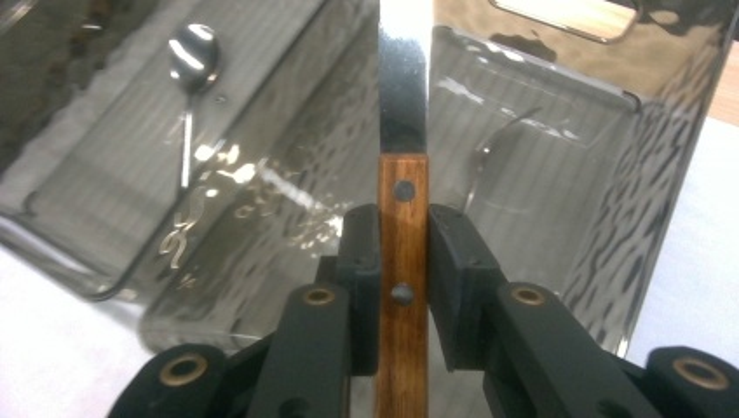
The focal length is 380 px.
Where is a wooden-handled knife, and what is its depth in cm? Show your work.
Pixel: (401, 401)
Opposite edges: (380, 208), (425, 209)
Size in the image = √((425 - 380)² + (209 - 208)²) = 45 px
Real size ≈ 1.0 cm
Depth = focal length · real size / size in the image = 380 · 1.0 / 45 = 8.4 cm
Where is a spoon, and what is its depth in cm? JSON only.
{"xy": [194, 44], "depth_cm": 25.6}
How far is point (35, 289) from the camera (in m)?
0.228
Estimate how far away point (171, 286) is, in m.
0.145
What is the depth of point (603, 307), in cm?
15.3
